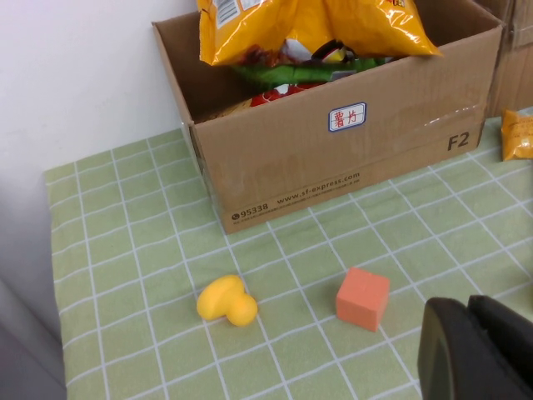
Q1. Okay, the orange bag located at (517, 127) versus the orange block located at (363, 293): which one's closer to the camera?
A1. The orange block

